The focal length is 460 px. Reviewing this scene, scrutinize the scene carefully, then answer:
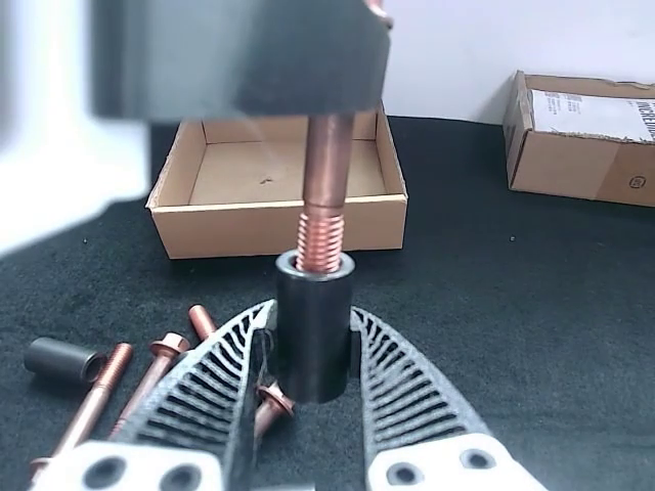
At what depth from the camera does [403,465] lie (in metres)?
0.077

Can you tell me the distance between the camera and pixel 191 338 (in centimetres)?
26.6

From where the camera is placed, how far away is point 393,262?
306 mm

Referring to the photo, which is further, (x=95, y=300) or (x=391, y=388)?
(x=95, y=300)

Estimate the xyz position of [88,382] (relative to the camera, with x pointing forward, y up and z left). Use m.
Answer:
(0.235, -0.072, 0.119)

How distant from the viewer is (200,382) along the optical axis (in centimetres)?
10.0

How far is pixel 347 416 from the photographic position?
8.87 inches

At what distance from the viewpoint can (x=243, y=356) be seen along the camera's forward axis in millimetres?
109

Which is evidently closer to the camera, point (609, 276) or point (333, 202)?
point (333, 202)

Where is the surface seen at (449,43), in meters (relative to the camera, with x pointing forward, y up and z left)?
(0.414, 0.174, -0.111)

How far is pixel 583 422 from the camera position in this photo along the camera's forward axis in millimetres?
219

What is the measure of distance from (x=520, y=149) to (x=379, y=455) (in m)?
0.311

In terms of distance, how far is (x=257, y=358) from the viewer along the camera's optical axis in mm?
114

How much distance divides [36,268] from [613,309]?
36.5 cm

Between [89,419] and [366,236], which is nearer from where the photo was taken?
[89,419]

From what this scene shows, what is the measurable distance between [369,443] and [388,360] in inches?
1.01

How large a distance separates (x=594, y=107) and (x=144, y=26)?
0.418 metres

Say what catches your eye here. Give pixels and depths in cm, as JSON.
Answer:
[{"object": "upright black sleeve", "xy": [314, 343], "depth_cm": 11.7}, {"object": "dark sleeve", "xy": [60, 358], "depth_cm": 23.5}]
